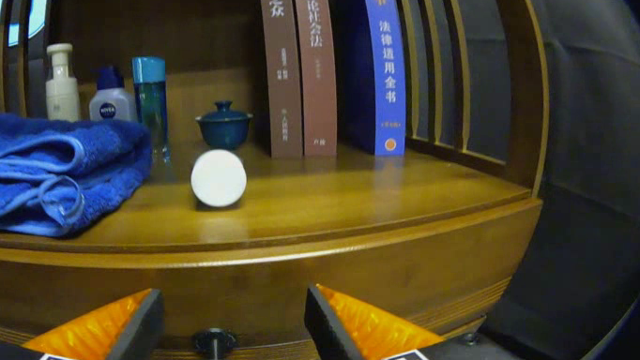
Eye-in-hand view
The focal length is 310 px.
closer to camera (the small dark teal lidded cup at (224, 125) vs the drawer at (225, 292)) = the drawer
lens-to-countertop at (338, 198) distance = 22 centimeters
the blue cap at (111, 77) depth from viewpoint = 29 centimeters
camera-to-white pump bottle at (62, 85) distance = 25 centimeters
pixel (37, 123) distance from lens = 19 centimeters
